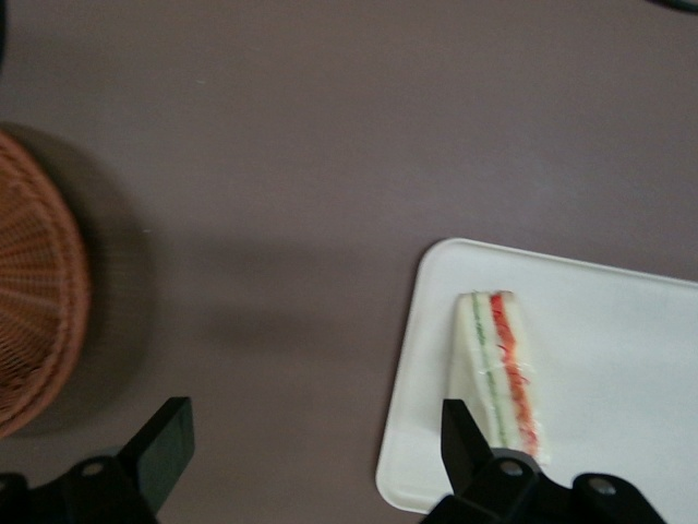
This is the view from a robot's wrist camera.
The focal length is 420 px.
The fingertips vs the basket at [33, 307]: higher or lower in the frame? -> lower
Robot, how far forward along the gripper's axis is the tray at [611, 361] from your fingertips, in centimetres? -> 21.5 centimeters
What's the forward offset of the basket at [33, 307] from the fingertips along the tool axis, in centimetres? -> 21.7 centimeters
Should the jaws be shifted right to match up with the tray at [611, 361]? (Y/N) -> Y
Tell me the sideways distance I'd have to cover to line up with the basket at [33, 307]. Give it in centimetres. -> 27.4 centimeters left
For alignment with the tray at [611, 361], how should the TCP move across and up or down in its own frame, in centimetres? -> 25.3 centimeters right, then 7.1 centimeters down
